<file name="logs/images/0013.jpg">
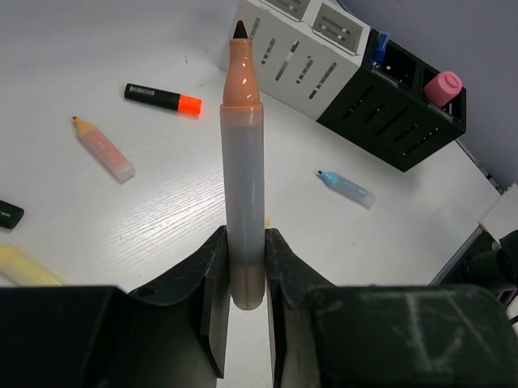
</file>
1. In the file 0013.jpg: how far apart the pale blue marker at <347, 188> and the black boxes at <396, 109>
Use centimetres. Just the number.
13.8
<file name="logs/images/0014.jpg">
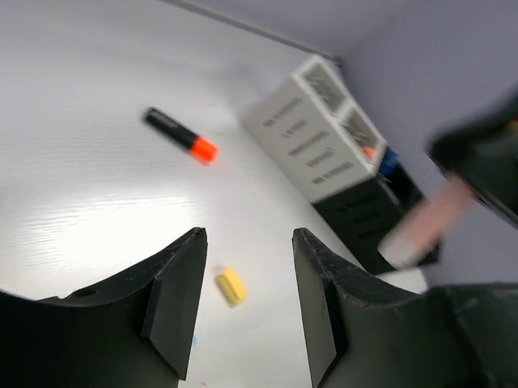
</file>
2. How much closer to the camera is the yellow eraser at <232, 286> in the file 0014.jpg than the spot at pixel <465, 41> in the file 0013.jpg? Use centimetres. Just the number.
25.1
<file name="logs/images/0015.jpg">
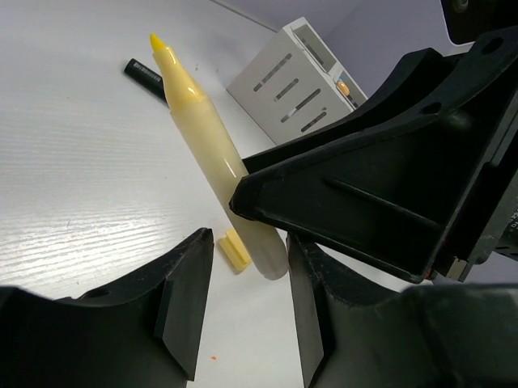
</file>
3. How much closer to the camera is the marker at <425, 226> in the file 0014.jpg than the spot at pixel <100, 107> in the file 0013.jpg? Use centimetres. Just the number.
24.1
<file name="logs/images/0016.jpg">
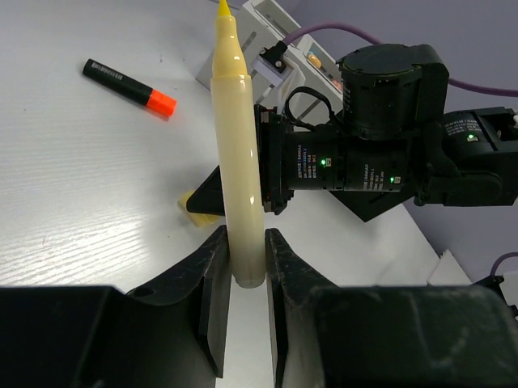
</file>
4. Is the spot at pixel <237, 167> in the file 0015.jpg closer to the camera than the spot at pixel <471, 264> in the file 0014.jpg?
Yep
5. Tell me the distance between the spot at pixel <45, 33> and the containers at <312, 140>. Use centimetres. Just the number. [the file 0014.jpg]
36.6
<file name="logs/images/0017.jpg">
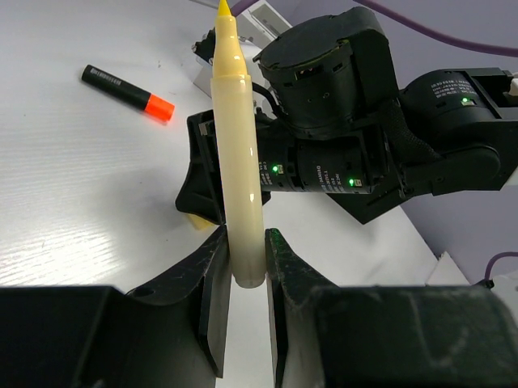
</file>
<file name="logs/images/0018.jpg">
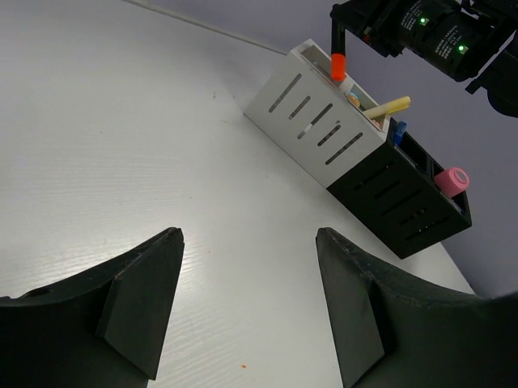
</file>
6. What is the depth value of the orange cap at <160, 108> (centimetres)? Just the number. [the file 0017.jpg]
38.3
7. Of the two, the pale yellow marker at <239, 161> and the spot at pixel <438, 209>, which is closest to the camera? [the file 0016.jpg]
pale yellow marker at <239, 161>
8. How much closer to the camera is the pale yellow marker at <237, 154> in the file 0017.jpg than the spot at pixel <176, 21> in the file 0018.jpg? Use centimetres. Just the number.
44.6
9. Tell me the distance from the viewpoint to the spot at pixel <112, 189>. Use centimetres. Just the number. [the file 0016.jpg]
30.0
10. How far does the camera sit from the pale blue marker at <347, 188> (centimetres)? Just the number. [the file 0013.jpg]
49.3
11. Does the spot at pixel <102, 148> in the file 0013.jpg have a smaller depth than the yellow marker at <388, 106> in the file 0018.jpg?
Yep
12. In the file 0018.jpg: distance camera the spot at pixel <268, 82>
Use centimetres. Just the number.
47.4
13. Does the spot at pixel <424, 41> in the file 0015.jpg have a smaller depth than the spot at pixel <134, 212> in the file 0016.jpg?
Nope
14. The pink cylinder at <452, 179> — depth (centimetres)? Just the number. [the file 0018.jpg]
48.8
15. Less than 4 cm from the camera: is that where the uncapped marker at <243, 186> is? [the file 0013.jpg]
Nope
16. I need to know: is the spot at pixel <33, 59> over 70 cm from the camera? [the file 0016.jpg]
Nope
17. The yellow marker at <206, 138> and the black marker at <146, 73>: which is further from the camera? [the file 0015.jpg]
black marker
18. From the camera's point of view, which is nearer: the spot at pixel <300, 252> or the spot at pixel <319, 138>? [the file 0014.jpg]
spot at pixel <300, 252>
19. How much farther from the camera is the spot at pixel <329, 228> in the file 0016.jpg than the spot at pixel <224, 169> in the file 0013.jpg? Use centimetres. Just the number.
38.4
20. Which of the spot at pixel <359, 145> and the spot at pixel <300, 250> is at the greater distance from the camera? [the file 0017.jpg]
spot at pixel <300, 250>
